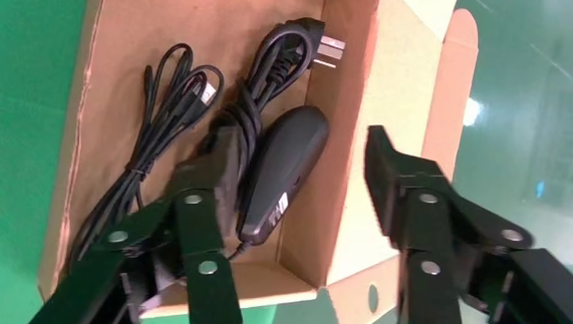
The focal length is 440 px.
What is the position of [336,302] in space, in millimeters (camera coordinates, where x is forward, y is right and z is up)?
(336, 38, -105)

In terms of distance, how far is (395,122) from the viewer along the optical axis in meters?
0.38

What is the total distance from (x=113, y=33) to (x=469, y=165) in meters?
0.43

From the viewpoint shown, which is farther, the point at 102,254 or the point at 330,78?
the point at 330,78

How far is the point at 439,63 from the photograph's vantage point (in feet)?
1.37

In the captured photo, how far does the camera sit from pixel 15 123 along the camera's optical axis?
0.718ft

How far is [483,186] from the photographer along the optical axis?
0.55 meters

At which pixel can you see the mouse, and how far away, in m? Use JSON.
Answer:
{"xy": [283, 160], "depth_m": 0.278}

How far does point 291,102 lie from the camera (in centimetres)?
31.0

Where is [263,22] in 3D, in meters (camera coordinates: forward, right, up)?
(0.289, -0.016, 0.094)

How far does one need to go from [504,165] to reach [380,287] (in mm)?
301

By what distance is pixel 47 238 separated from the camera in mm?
235

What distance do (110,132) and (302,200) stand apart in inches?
5.44

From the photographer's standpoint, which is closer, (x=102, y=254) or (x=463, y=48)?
(x=102, y=254)

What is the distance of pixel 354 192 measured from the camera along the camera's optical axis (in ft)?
1.06

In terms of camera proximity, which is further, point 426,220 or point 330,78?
point 330,78

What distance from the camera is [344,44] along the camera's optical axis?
29.6 cm

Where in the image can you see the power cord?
(275, 62)

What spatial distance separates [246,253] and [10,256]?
0.479 ft
